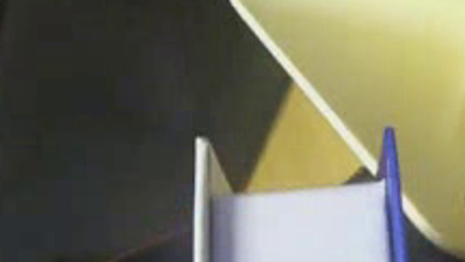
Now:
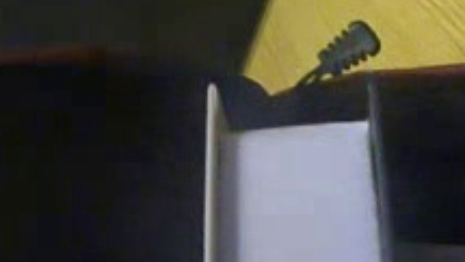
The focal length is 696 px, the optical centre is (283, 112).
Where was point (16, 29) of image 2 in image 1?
[96, 104]
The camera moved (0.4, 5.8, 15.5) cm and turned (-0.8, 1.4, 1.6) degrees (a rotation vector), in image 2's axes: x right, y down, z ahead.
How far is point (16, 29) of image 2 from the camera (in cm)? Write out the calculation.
Same point in image 1: (96, 104)
Lens distortion: too large to triangulate
Depth by eye ≈ 48.7 cm
